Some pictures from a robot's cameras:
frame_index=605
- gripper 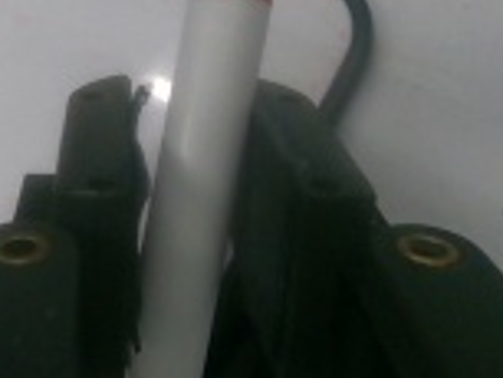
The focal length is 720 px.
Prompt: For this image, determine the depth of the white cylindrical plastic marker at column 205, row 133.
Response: 8.6 cm

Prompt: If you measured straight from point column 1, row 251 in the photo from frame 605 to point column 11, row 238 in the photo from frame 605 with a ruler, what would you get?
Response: 0.2 cm

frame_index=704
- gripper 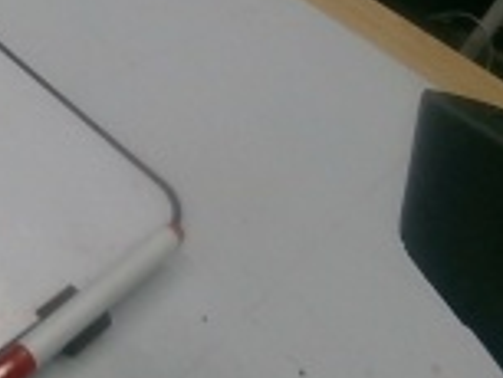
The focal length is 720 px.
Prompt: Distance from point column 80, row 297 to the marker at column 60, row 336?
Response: 1.6 cm

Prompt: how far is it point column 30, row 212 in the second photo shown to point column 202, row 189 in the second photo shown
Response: 7.6 cm

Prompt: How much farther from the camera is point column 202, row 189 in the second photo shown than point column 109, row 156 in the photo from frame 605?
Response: 21.5 cm

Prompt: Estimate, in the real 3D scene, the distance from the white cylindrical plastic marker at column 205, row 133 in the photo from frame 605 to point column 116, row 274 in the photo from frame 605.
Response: 2.0 cm

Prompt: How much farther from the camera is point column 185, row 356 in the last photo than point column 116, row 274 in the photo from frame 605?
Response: 16.3 cm

